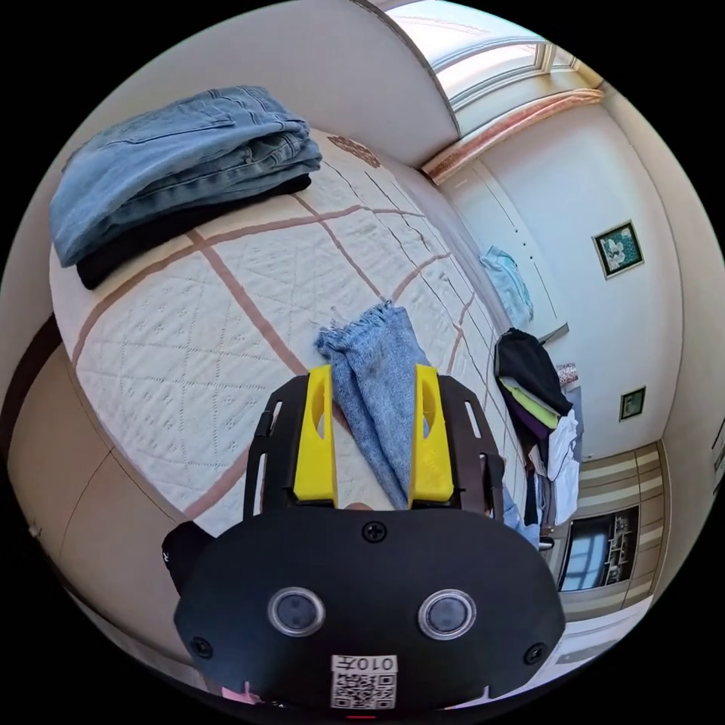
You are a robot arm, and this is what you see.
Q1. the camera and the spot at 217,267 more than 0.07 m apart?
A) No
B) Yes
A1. B

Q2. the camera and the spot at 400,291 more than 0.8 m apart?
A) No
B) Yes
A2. A

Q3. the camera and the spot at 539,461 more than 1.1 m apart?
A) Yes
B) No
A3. B

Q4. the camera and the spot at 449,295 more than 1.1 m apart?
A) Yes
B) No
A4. B

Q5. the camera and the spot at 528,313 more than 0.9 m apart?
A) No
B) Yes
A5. B

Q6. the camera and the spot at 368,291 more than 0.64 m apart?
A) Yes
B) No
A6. B

